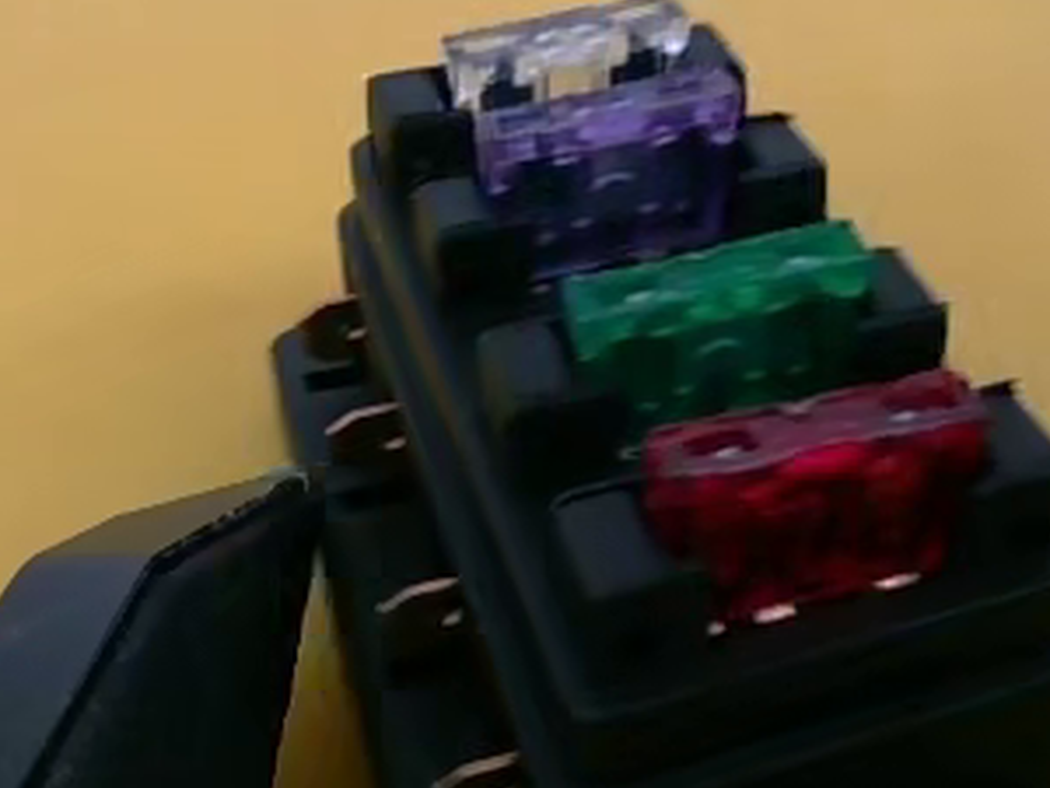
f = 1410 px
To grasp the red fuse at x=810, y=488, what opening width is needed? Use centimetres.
1.3 cm
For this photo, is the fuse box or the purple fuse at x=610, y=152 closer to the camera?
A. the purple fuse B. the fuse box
B.
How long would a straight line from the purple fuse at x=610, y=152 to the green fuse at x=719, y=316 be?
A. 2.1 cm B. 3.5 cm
A.
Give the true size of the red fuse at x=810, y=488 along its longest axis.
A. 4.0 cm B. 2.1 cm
B.
